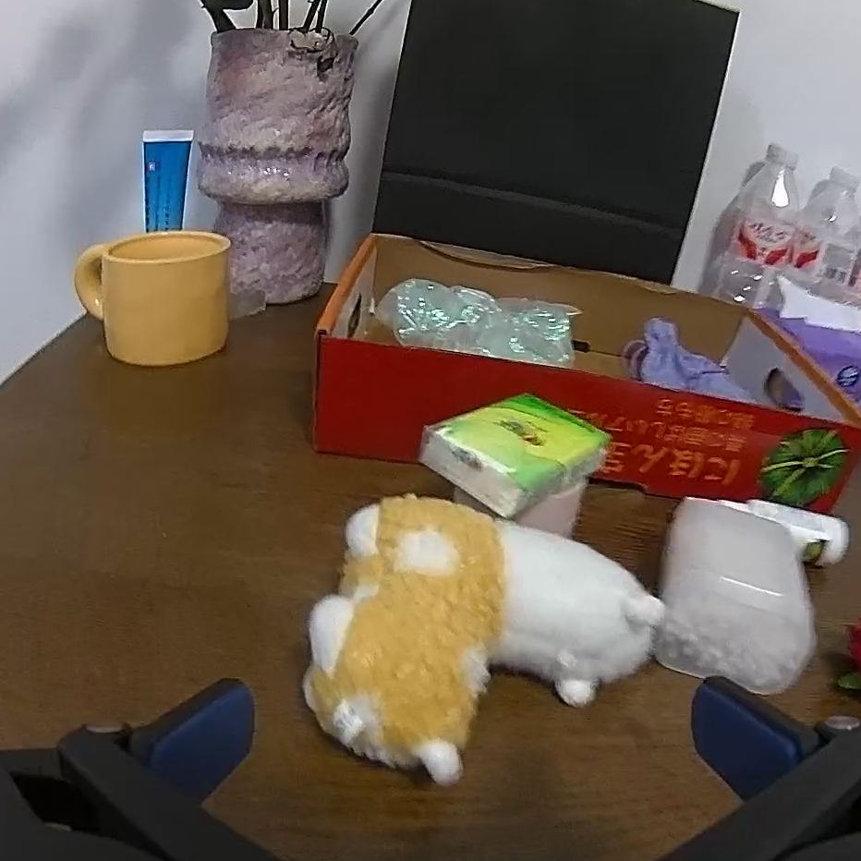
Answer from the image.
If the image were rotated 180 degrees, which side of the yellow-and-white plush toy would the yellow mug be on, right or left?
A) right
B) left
A) right
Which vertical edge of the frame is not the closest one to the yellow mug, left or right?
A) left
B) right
B) right
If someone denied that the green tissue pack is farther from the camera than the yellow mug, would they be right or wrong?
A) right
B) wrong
A) right
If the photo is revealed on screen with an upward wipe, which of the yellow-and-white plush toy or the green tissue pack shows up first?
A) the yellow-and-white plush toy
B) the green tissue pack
A) the yellow-and-white plush toy
